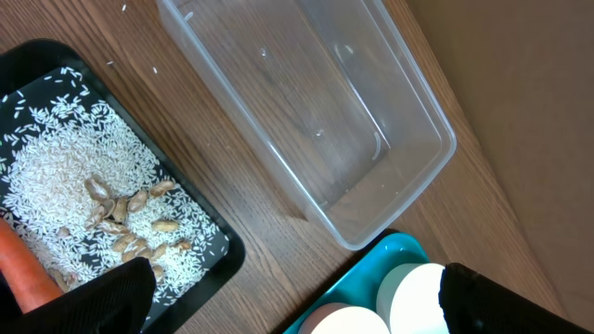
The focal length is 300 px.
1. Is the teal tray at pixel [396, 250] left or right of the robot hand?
right
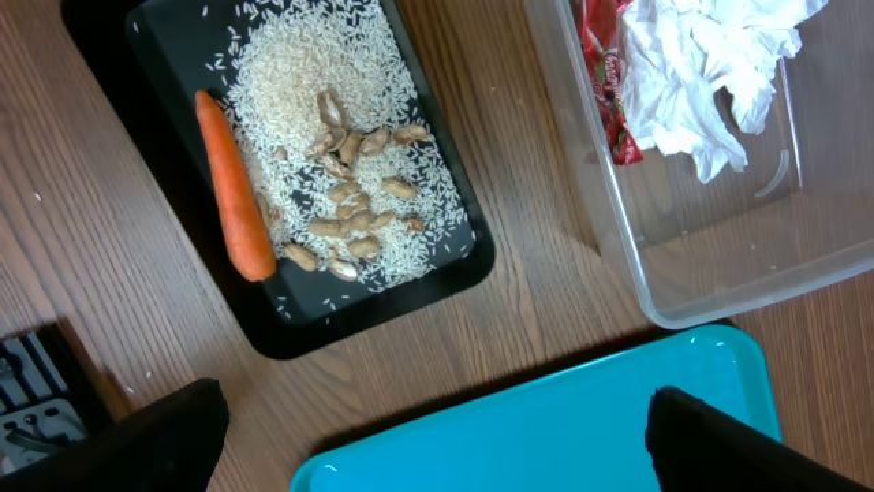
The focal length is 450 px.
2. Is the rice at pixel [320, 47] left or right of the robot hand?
left
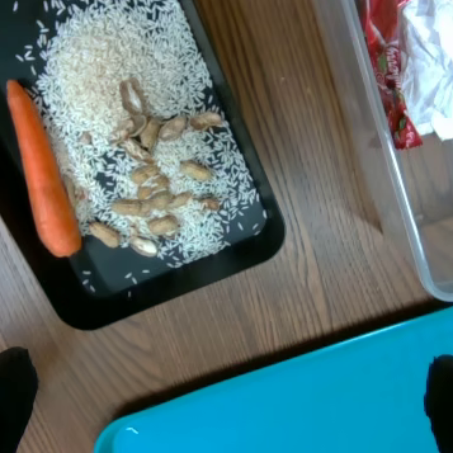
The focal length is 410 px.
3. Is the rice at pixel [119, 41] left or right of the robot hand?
left
